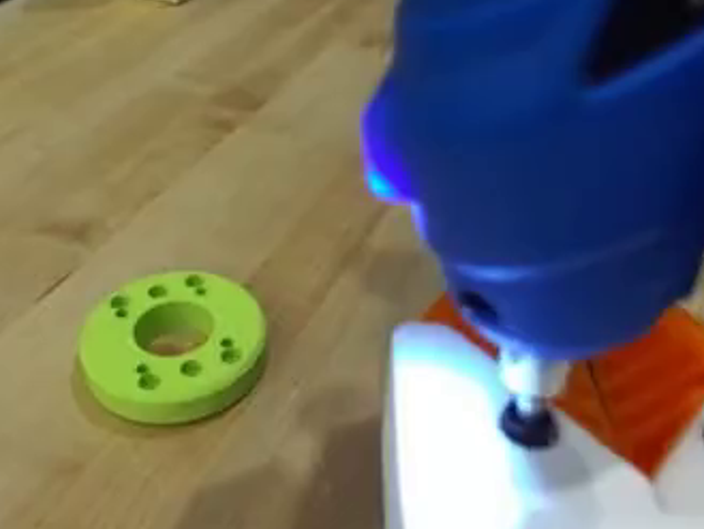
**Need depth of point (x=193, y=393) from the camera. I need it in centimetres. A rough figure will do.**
35 cm

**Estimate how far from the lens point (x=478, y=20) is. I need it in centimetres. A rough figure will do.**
10 cm

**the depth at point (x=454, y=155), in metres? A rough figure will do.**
0.11 m

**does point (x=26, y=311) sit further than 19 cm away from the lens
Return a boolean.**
true

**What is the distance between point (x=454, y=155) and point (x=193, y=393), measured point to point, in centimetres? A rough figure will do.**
26 cm

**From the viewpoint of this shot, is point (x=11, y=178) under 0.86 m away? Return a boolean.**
true

